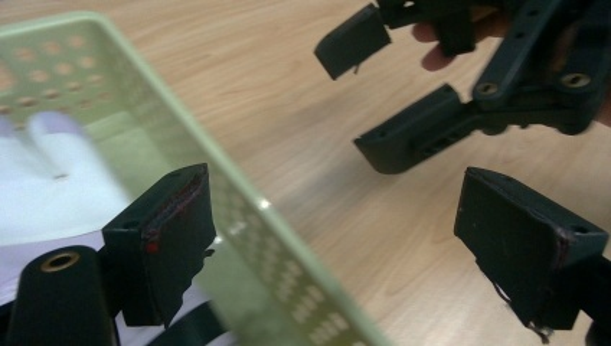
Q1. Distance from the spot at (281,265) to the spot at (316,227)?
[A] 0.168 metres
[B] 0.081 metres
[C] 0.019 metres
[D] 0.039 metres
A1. [B] 0.081 metres

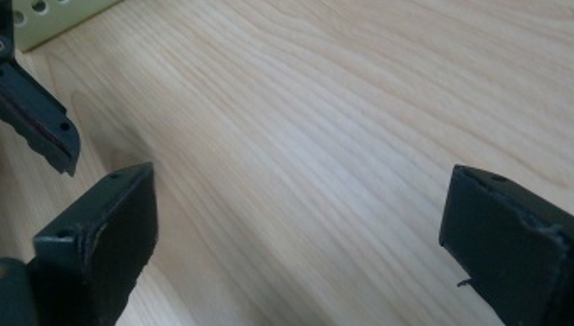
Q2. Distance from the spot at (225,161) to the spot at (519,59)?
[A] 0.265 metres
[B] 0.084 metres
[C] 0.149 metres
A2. [C] 0.149 metres

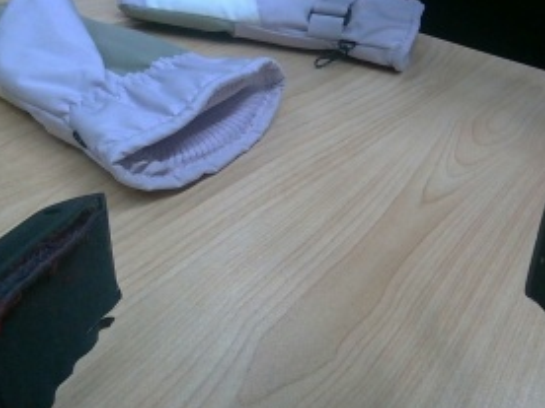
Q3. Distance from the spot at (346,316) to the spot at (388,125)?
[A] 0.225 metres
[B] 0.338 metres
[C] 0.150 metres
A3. [C] 0.150 metres

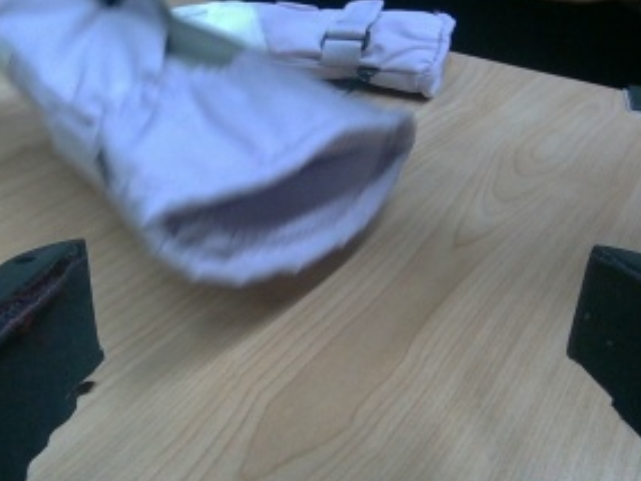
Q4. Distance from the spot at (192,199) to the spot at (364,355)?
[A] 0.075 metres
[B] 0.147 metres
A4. [A] 0.075 metres

